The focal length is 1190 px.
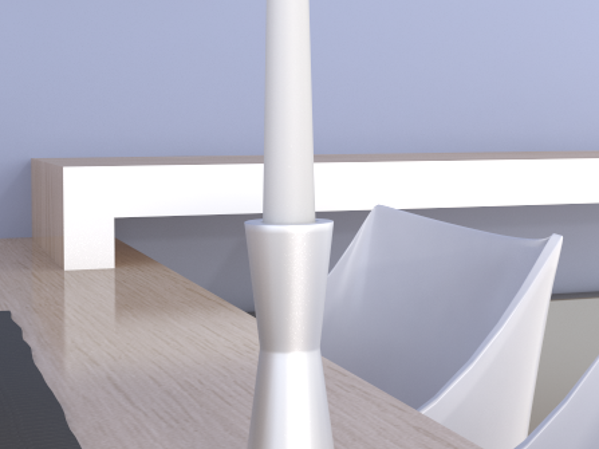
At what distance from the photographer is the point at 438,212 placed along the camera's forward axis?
2058 mm

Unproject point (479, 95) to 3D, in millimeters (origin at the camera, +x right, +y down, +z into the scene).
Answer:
(315, -226, 2066)

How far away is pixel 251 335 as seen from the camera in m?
0.96

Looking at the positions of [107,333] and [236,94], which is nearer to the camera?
[107,333]

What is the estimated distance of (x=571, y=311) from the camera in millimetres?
2060

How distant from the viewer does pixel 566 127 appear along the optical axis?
83.5 inches

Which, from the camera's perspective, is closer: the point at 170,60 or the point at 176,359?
the point at 176,359

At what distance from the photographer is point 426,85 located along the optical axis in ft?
6.68

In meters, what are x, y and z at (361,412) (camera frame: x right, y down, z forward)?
(0.04, 0.11, 0.70)

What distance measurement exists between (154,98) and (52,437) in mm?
1298

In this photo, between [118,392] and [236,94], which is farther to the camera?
[236,94]

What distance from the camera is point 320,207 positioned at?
4.95ft

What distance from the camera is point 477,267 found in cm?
127

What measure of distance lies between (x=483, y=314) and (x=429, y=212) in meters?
0.82

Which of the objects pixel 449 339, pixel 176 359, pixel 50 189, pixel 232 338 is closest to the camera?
pixel 176 359

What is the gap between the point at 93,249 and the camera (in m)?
1.43

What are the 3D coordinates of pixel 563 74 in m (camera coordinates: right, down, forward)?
(0.48, -0.27, 2.11)

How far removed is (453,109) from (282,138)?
155 cm

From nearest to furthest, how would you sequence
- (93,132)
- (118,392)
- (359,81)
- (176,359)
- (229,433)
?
1. (229,433)
2. (118,392)
3. (176,359)
4. (93,132)
5. (359,81)

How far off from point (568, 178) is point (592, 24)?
2.02 feet

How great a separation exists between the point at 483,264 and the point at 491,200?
329mm

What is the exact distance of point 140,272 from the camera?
4.56 feet

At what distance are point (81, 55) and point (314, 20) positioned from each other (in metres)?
0.39
